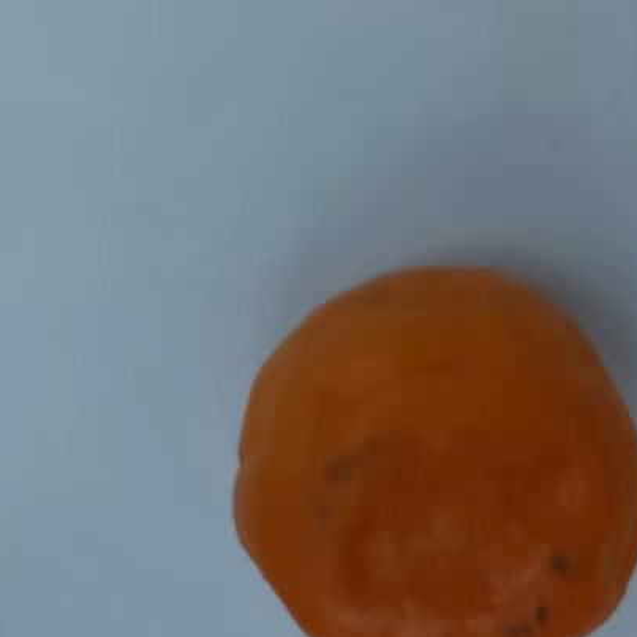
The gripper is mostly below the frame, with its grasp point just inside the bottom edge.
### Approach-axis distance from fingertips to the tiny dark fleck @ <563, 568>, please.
The forward distance from the fingertips along the tool axis to the tiny dark fleck @ <563, 568> is 3.7 centimeters.

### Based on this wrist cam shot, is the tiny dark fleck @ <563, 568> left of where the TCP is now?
Nope.

